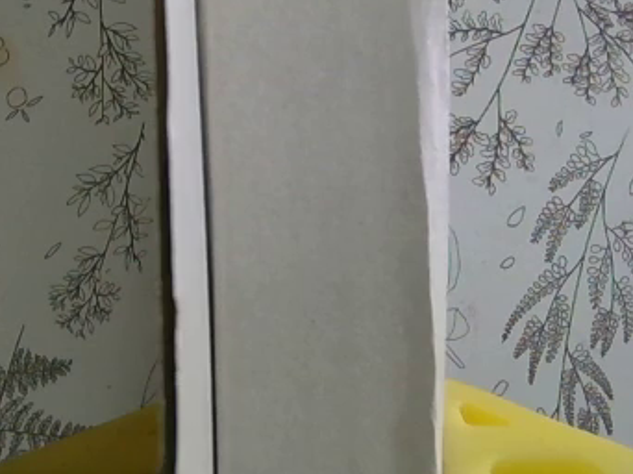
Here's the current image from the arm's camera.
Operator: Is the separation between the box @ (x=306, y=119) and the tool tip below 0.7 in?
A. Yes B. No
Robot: B
